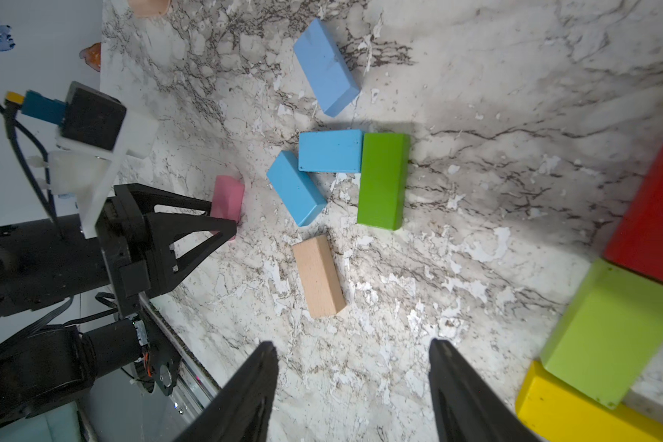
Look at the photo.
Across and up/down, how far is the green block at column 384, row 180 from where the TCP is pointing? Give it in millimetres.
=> 24 right; 29 up
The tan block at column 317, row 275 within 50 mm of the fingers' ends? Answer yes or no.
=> No.
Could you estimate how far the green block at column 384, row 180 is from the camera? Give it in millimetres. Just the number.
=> 173
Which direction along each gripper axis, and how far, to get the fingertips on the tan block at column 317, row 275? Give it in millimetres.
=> 25 left; 49 down; 103 forward
